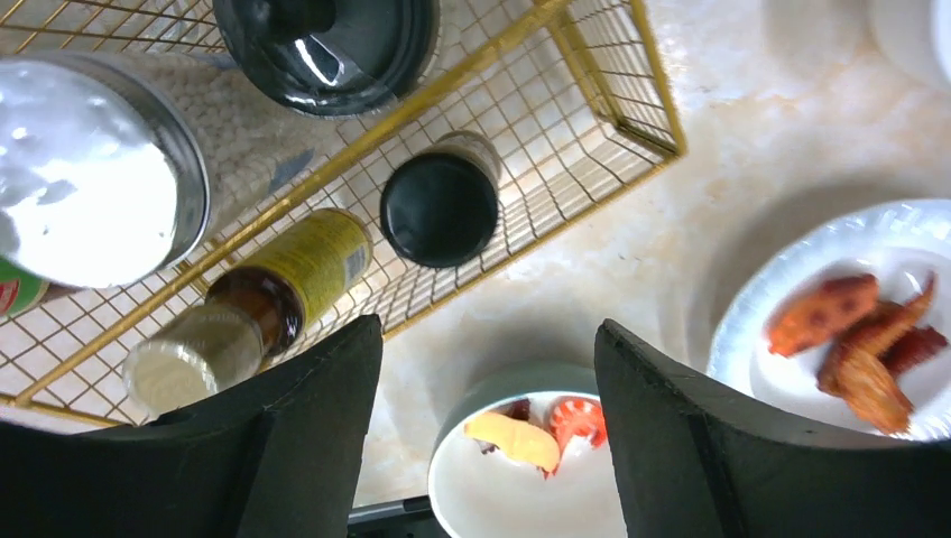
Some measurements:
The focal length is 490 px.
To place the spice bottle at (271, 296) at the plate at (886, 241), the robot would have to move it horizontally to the right in the image.
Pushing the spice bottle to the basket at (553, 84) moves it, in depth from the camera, farther
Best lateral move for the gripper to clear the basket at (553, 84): left.
